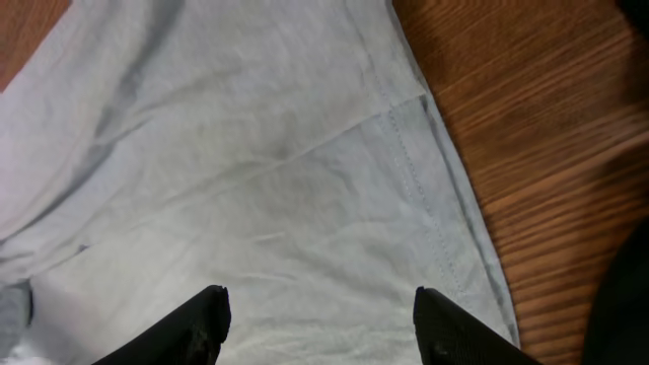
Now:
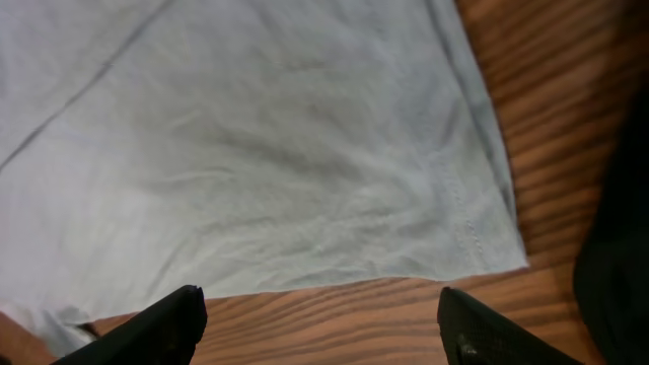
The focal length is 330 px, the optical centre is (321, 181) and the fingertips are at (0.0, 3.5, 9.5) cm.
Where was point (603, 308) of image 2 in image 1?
out of view
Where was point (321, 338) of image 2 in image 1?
out of view
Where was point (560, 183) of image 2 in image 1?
[553, 327]
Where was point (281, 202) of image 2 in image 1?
[331, 309]
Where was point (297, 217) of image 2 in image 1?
[342, 323]
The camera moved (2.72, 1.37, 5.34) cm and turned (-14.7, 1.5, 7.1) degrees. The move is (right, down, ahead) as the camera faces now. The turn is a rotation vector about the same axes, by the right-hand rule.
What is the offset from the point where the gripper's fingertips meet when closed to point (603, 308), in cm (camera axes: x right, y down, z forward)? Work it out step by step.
Same point in image 1: out of view, so can't triangulate
Depth by eye ≈ 12.9 cm
Right of the camera ≈ 11.2 cm
Down from the camera ≈ 5.0 cm
Offset = (right, down, depth) − fingertips = (11.2, 5.0, 12.9) − (0.0, 3.5, 9.5) = (11.2, 1.5, 3.4) cm
Between the fingers? no
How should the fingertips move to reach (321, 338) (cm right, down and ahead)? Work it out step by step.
Same point in image 1: out of view, so can't triangulate
Depth by eye ≈ 22.3 cm
Right of the camera = (x − centre x) × depth ÷ focal length = (321 − 321) × 22.3 ÷ 330 = 0.0 cm
Down from the camera = (y − centre y) × depth ÷ focal length = (338 − 181) × 22.3 ÷ 330 = 10.6 cm
Offset = (right, down, depth) − fingertips = (0.0, 10.6, 22.3) − (0.0, 3.5, 9.5) = (0.0, 7.1, 12.8) cm
Between the fingers? no
